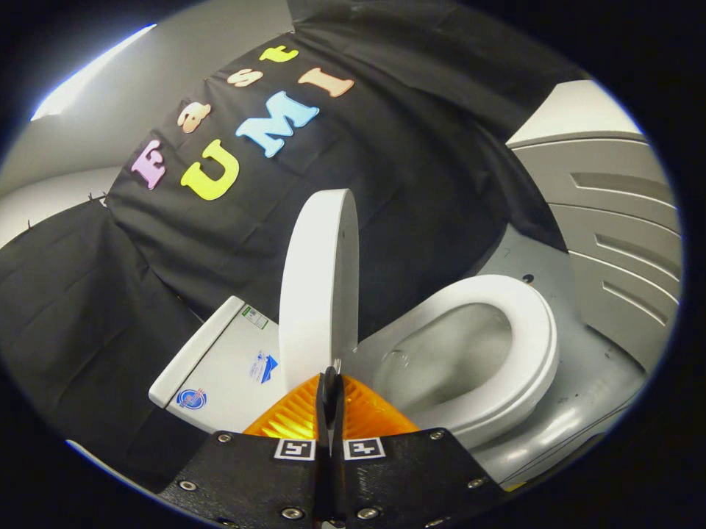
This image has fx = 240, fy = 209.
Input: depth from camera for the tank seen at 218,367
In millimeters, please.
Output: 332
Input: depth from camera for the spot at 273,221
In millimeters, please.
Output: 1021
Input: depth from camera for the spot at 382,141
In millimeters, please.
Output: 960
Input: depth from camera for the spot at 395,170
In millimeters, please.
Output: 993
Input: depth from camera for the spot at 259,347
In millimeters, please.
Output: 431
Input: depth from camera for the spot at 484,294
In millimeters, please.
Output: 357
